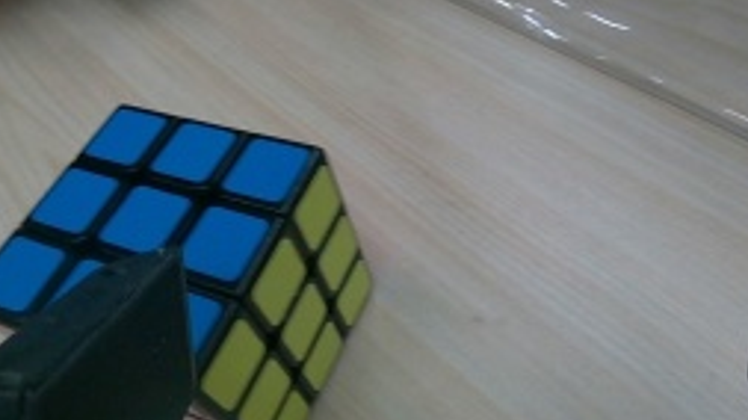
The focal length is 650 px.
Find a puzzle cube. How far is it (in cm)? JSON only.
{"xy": [202, 187], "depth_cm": 13.5}
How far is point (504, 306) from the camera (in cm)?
17.2
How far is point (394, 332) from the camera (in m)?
0.17
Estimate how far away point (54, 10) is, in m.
0.28
